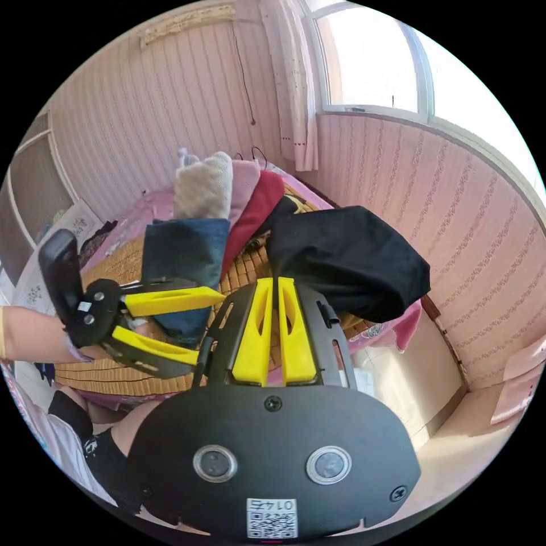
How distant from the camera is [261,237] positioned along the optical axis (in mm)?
523

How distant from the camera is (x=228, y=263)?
450mm

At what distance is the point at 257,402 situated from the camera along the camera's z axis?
44 mm

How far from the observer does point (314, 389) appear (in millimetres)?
47

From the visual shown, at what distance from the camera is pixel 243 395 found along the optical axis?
0.152 ft

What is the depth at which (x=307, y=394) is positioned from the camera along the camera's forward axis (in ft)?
0.150

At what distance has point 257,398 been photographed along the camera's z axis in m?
0.045

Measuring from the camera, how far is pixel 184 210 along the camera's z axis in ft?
1.250
